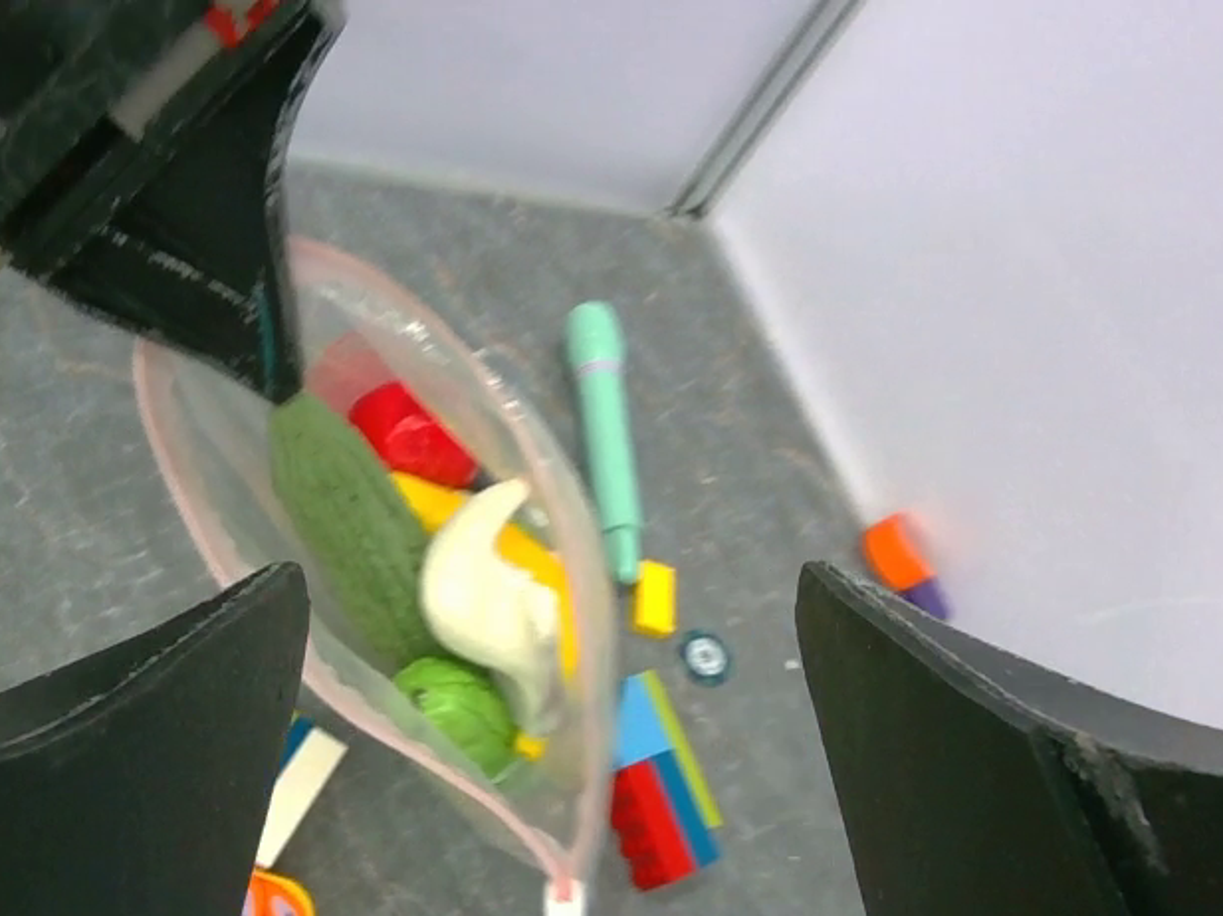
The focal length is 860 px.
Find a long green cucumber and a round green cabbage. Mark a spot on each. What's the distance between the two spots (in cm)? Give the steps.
Long green cucumber: pixel (349, 528), depth ≈ 30.1 cm
Round green cabbage: pixel (448, 706), depth ≈ 30.9 cm
Gap in the image plane ≈ 7.3 cm
Depth gap = 30.9 - 30.1 = 0.8 cm
Straight-line distance = sqrt(gap in the image plane^2 + depth gap^2) = sqrt(7.3^2 + 0.8^2) = 7.3 cm
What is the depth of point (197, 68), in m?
0.17
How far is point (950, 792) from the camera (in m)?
0.09
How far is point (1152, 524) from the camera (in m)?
0.58
